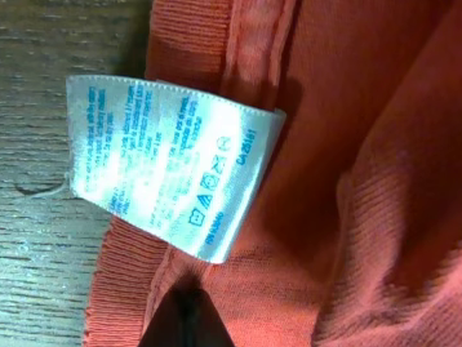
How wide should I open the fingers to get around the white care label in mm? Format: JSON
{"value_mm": 37}

